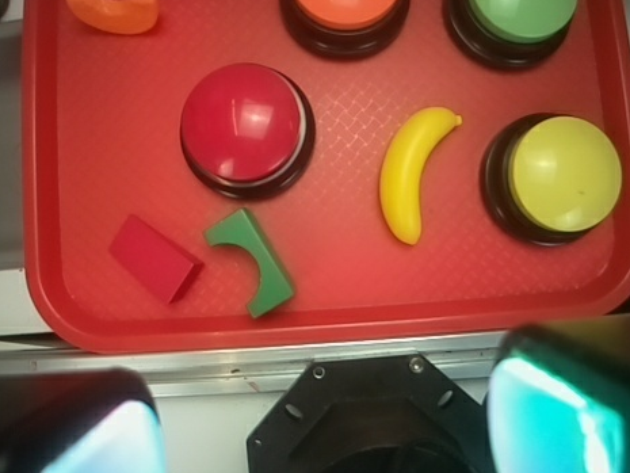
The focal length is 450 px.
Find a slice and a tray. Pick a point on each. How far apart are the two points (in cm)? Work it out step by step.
Slice: at (114, 10), depth ≈ 28.5 cm
Tray: at (327, 304), depth ≈ 29.4 cm
Gap across the image ≈ 24.0 cm
Depth gap = 29.4 − 28.5 = 0.9 cm
Total distance = √(gap across the image² + depth gap²) = √(24.0² + 0.9²) = 24.0 cm
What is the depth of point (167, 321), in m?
0.29
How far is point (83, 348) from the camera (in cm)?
28.6
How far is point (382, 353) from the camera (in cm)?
29.1
